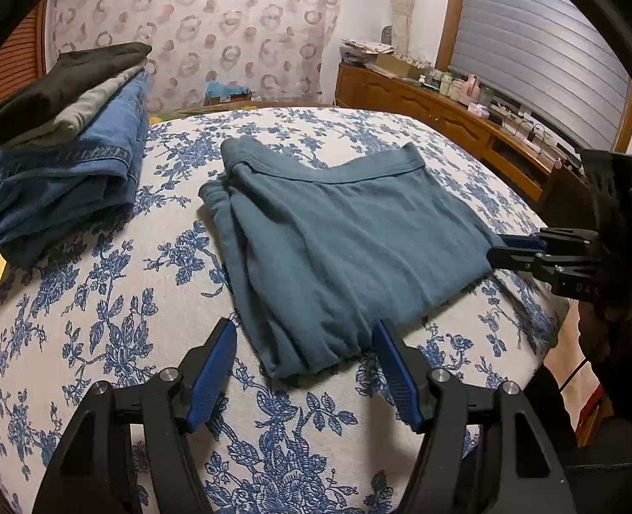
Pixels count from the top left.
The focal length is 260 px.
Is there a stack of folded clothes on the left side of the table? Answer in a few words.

Yes, there is.

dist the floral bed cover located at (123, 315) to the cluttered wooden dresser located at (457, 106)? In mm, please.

1651 mm

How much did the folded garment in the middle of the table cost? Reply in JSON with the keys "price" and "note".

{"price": null, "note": "The photo doesn't show what the garment cost, so I can't tell."}

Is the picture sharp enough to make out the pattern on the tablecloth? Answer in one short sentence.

Yes, the tablecloth's floral pattern is clear and easy to make out.

